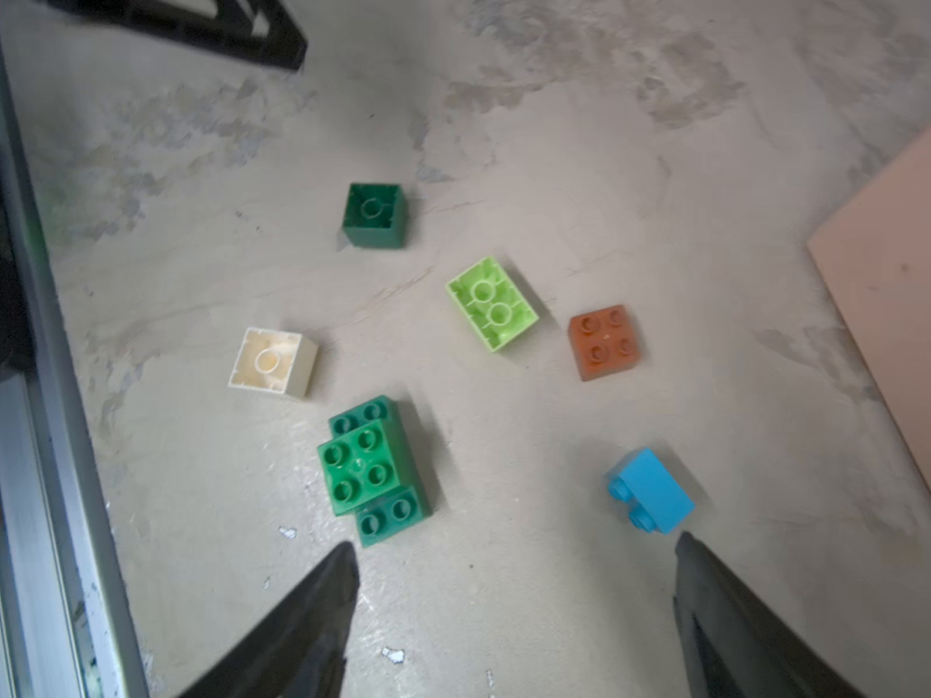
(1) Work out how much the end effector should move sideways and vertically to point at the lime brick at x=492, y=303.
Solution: Left 0.016m, up 0.009m.
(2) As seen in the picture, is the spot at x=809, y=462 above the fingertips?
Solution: Yes.
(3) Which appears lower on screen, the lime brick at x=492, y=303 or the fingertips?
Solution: The fingertips.
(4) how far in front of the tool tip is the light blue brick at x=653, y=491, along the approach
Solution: 0.074m.
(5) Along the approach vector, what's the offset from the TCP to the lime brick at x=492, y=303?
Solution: 0.150m.
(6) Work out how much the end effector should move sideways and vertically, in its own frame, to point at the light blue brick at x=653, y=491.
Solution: Right 0.061m, down 0.048m.
